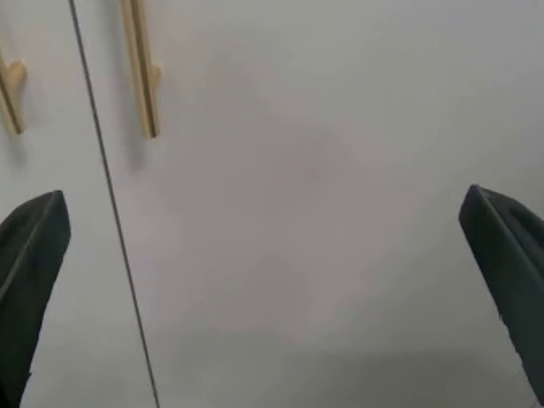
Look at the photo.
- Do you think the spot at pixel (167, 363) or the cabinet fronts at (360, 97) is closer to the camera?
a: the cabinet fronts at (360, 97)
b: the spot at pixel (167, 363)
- a: the cabinet fronts at (360, 97)
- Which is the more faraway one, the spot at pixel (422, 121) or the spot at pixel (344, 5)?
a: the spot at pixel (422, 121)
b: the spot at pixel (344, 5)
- a: the spot at pixel (422, 121)
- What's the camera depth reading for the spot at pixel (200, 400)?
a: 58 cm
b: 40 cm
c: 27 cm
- a: 58 cm
